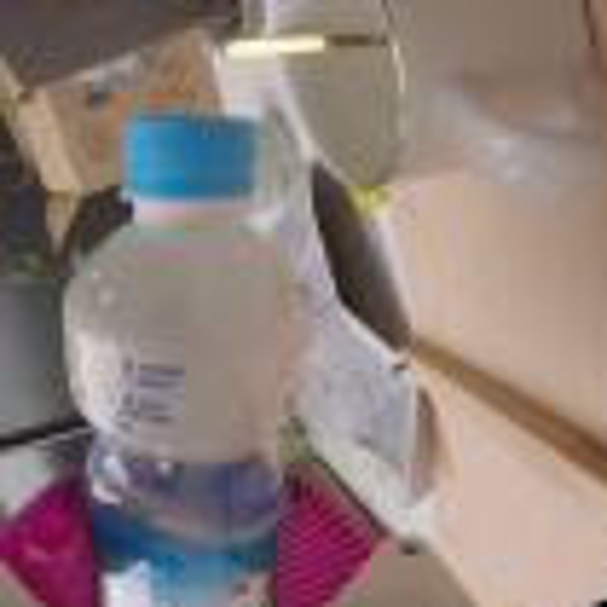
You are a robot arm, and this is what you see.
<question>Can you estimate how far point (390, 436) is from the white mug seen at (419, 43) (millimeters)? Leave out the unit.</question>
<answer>357</answer>
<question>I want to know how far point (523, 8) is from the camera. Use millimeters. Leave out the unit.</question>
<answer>107</answer>
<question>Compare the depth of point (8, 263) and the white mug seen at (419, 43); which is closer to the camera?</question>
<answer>white mug seen at (419, 43)</answer>
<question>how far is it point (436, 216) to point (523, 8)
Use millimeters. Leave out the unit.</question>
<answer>155</answer>
